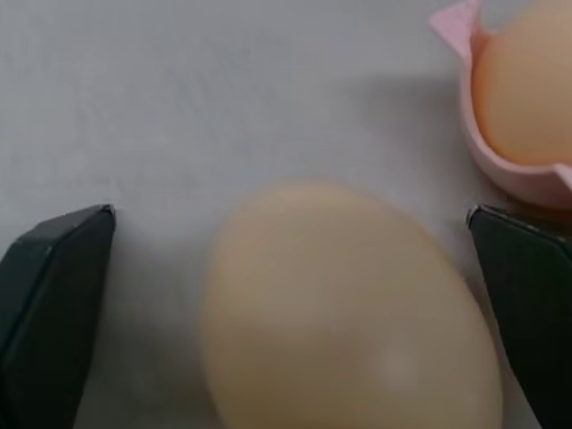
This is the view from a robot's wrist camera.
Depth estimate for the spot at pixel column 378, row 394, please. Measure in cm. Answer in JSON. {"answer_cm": 7.3}
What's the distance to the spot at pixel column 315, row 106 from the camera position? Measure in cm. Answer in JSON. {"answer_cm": 12.0}
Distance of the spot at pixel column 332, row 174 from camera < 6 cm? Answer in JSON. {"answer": false}
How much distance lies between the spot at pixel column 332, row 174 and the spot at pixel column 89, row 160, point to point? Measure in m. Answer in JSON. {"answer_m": 0.049}
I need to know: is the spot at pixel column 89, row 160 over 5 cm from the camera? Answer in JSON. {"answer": true}
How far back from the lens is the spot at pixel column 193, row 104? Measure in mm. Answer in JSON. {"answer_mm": 116}
